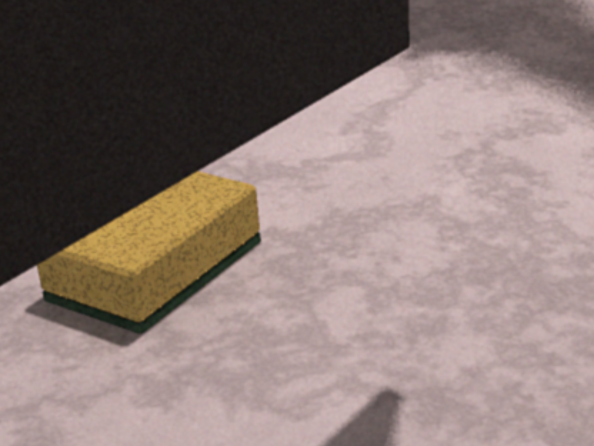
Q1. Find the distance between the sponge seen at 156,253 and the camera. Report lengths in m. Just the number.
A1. 0.550

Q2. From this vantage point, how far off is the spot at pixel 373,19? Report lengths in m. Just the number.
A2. 0.446

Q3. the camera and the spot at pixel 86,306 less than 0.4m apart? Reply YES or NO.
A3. NO.

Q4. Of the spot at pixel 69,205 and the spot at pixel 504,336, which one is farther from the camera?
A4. spot at pixel 504,336

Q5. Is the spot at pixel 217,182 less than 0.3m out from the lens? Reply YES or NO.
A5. NO.

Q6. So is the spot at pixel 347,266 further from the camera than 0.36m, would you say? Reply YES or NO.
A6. YES.

